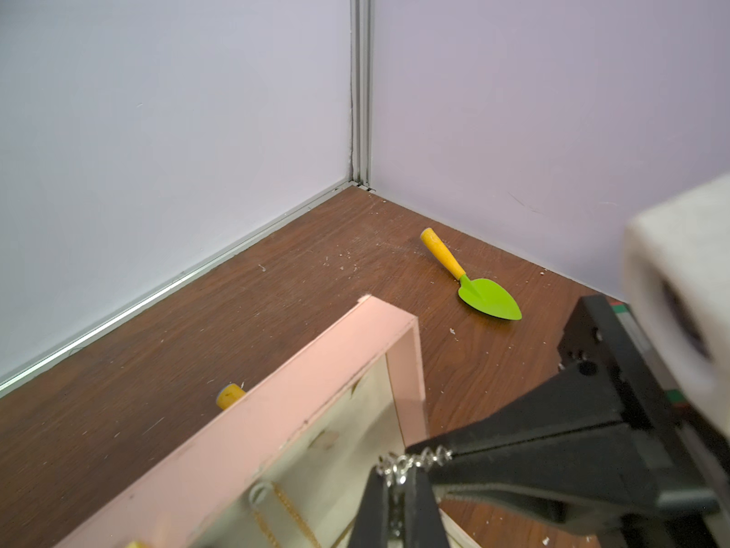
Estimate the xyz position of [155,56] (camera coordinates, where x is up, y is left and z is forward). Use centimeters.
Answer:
(22.8, 23.3, 38.4)

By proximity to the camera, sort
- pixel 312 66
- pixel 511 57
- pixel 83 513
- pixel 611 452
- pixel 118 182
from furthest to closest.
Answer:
pixel 312 66, pixel 511 57, pixel 118 182, pixel 83 513, pixel 611 452

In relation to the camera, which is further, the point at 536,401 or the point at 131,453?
the point at 131,453

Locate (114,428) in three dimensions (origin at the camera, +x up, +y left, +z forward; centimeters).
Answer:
(-15.1, 25.9, 33.4)

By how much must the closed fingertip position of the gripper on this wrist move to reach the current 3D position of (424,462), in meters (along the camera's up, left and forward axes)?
(-0.005, -0.013, 0.010)

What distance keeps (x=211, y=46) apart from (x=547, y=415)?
0.52 metres

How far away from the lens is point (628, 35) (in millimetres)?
384

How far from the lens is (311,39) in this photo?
526 millimetres

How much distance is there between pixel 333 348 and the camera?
0.389 feet

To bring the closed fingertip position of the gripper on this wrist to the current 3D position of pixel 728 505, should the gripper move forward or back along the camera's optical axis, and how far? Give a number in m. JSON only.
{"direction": "back", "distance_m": 0.022}

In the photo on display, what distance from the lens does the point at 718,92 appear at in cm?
35.3

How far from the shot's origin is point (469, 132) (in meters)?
0.56

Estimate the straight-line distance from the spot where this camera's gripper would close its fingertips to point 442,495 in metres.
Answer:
0.03

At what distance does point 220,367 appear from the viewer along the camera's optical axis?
37.8 centimetres

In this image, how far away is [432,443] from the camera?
0.11 meters

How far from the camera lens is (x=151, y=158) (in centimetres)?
41.7

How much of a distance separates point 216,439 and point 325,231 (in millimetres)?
488

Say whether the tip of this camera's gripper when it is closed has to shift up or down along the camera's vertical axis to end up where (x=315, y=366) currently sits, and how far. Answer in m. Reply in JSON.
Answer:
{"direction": "up", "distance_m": 0.024}

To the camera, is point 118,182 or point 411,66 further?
point 411,66

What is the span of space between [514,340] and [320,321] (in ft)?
0.88

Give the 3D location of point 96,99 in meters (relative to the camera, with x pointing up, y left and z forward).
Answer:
(0.171, 0.280, 0.361)

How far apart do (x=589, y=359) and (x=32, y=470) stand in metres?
0.47

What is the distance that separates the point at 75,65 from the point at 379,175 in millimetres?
507

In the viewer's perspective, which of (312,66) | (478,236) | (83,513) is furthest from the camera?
(478,236)

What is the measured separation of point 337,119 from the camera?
62.9cm

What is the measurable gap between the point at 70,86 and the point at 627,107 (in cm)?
66.2

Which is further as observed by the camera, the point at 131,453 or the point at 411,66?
the point at 411,66
